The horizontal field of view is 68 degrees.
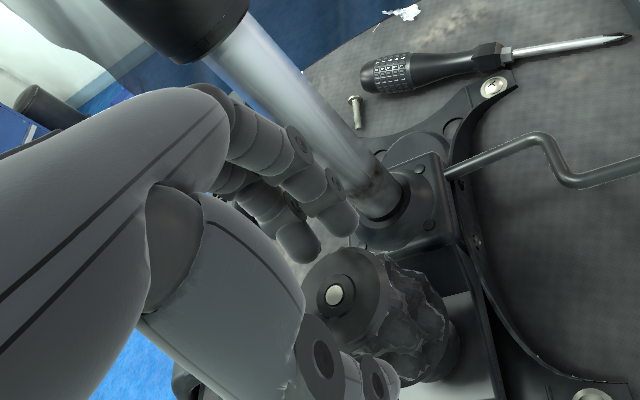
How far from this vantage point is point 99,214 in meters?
0.071

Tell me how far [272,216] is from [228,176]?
3.1 centimetres

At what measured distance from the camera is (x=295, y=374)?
100 mm

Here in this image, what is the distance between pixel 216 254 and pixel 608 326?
20.9 centimetres

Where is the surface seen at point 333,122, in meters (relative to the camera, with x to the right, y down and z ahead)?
(0.006, -0.034, 0.204)

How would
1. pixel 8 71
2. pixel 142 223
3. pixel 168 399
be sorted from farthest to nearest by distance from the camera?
pixel 8 71, pixel 168 399, pixel 142 223

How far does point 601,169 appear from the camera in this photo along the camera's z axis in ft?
0.675

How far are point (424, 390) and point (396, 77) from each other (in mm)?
218

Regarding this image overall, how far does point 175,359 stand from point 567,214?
22.8cm

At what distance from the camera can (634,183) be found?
24.0 centimetres

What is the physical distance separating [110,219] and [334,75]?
380mm

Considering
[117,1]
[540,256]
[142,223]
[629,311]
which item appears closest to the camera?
[142,223]

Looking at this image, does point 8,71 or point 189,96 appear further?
point 8,71

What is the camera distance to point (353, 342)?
16.8 cm

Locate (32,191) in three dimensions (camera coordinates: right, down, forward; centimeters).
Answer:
(-4.1, -0.1, 6.8)

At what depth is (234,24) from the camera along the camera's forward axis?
0.156 m

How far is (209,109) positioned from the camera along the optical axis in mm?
118

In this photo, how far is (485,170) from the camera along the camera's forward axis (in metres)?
0.294

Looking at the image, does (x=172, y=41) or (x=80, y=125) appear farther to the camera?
(x=172, y=41)

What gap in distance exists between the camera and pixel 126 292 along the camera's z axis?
71 millimetres

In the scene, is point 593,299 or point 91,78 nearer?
point 593,299

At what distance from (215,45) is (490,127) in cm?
20.9

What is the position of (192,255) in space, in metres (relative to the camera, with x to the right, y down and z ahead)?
(-0.023, 0.010, 0.085)
